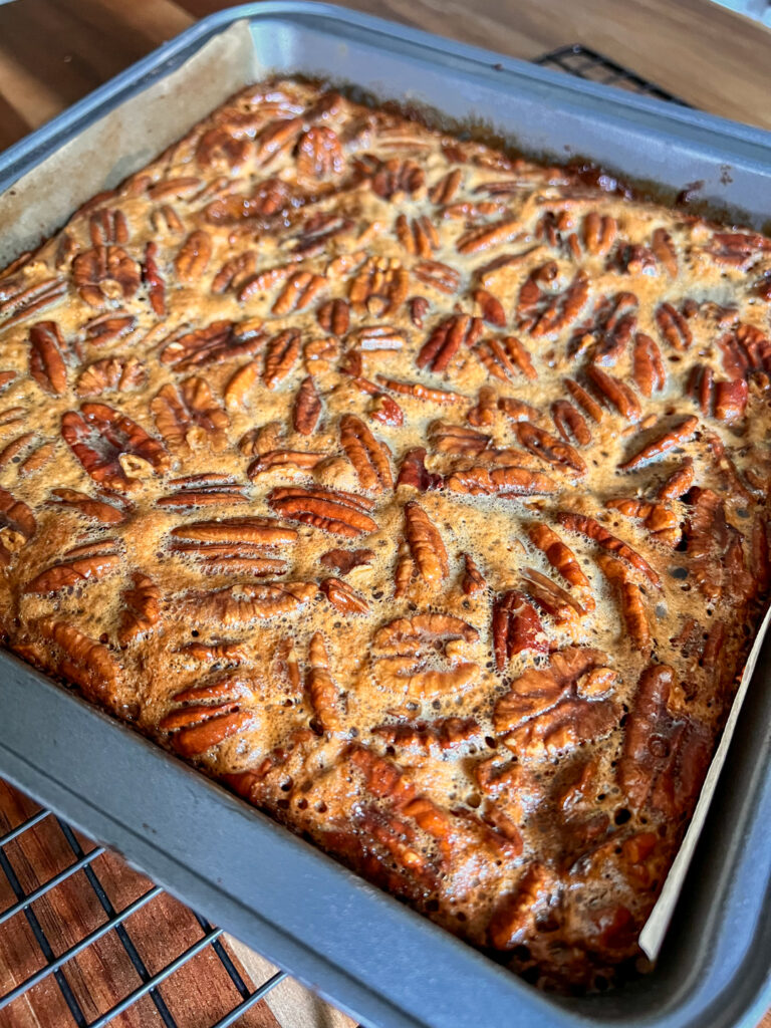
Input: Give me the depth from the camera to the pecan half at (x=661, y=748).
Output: 27.0 cm
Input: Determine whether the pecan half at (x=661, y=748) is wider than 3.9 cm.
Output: No
